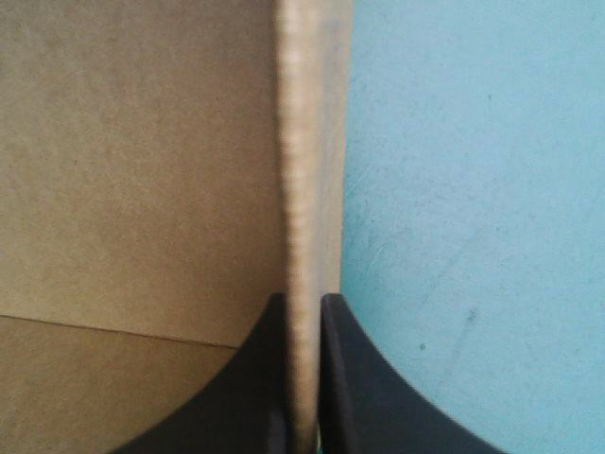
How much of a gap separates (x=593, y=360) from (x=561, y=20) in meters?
0.226

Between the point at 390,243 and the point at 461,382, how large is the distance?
99 millimetres

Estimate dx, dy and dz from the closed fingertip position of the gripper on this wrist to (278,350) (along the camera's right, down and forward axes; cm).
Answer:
(-0.6, -0.4, -3.3)

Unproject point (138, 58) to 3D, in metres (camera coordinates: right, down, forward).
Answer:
(-0.053, -0.048, 0.153)

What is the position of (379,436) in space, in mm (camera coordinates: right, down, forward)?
(10, 31, 63)

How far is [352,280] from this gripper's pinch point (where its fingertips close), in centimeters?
19.7

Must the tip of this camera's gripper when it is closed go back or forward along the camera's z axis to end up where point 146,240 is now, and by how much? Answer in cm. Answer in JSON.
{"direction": "forward", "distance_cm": 4.7}

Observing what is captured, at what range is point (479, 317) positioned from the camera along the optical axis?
1.008 ft

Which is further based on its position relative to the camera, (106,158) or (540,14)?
(540,14)

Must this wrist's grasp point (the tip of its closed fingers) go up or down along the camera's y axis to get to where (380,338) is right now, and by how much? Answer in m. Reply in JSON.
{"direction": "down", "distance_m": 0.056}

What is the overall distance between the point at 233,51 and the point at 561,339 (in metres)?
0.277

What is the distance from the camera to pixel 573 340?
0.302 metres

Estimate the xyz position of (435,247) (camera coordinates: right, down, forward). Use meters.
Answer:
(0.090, 0.028, 0.314)

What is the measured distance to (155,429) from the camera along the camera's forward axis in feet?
0.207

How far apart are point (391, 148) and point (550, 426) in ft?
0.668

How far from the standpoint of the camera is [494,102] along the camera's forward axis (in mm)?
319

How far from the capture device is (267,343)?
3.61 inches

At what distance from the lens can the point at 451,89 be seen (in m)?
0.322

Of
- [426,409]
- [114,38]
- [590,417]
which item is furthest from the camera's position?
[590,417]

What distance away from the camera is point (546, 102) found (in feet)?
1.038

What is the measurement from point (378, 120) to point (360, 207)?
6.2 cm

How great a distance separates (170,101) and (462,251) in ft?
0.744

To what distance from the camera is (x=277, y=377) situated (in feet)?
0.264

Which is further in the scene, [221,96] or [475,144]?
[475,144]

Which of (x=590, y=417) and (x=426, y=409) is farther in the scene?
(x=590, y=417)

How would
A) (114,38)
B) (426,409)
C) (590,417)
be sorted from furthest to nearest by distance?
(590,417) → (114,38) → (426,409)

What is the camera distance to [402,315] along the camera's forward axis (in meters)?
0.311
